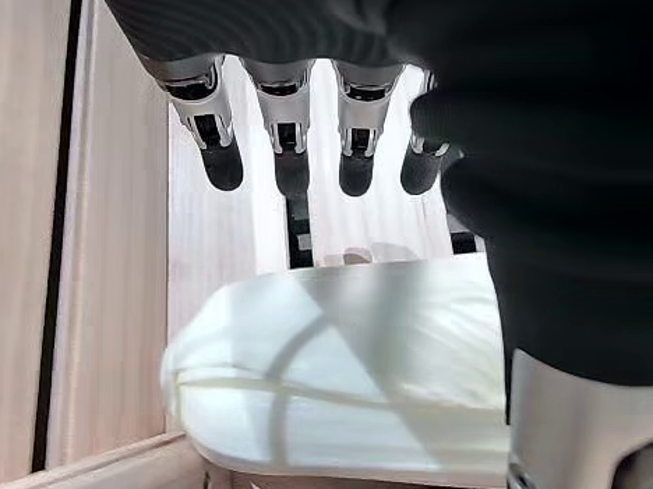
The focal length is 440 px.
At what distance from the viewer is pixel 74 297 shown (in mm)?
130

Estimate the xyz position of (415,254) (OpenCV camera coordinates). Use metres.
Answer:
(0.043, 0.005, 0.214)

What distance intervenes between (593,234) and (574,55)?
0.019 m

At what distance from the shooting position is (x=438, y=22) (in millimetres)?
52

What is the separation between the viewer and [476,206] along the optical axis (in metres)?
0.059

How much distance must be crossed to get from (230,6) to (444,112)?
0.120 ft

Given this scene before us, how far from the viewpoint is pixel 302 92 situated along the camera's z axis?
147 mm

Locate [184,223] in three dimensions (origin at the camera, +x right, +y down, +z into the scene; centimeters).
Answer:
(-7.2, -1.0, 22.4)

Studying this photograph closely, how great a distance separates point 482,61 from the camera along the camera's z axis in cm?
5.1

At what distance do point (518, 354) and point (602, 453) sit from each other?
1.6 cm

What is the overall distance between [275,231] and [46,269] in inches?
4.51

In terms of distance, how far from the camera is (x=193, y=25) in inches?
3.00

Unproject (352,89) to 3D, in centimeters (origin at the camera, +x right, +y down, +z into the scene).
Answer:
(0.8, -4.8, 14.2)

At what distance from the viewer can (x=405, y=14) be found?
5.5 cm

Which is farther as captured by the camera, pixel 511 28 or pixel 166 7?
pixel 166 7

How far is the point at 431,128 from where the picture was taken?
0.207ft

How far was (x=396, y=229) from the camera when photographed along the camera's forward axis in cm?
21.9

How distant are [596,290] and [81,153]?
0.489 ft
